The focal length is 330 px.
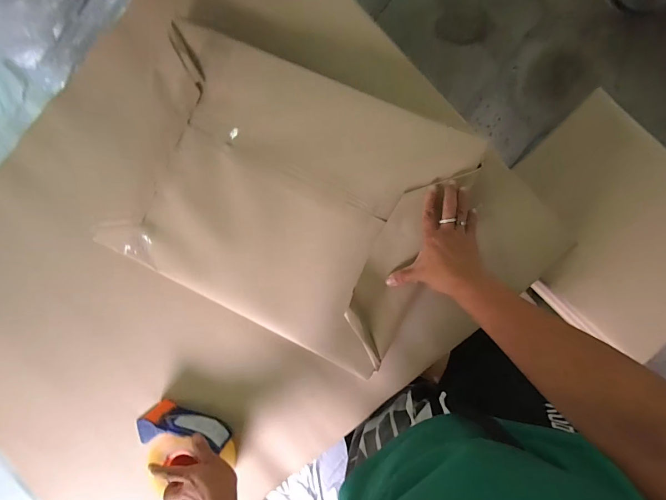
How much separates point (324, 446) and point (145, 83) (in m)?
0.653

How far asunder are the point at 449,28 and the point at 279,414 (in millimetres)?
1436

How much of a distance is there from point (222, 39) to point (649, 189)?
3.042 ft

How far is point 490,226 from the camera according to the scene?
0.486 meters

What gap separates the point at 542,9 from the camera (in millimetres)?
1151

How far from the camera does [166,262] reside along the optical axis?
0.528 m

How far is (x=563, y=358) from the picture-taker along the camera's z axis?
0.933 feet

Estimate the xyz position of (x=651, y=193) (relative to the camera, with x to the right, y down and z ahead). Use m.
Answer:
(0.715, -0.126, 0.731)

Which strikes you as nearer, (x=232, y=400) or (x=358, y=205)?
(x=358, y=205)

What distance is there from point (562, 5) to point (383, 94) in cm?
113.1

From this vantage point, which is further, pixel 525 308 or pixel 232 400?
pixel 232 400

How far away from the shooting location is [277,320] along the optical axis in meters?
0.511

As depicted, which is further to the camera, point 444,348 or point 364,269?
point 444,348

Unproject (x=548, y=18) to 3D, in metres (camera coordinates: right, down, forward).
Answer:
(0.760, -0.817, 1.153)

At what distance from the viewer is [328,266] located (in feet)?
1.628

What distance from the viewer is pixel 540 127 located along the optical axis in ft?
4.009

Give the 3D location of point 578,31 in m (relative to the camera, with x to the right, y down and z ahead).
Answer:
(0.852, -0.755, 1.131)

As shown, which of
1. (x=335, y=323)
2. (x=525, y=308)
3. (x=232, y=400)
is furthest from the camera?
(x=232, y=400)

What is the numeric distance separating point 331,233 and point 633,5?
1.432 m

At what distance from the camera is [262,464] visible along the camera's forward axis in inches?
22.43

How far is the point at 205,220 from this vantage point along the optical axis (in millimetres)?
501

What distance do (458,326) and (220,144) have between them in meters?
0.466

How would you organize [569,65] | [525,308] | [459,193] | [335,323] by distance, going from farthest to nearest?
1. [569,65]
2. [335,323]
3. [459,193]
4. [525,308]
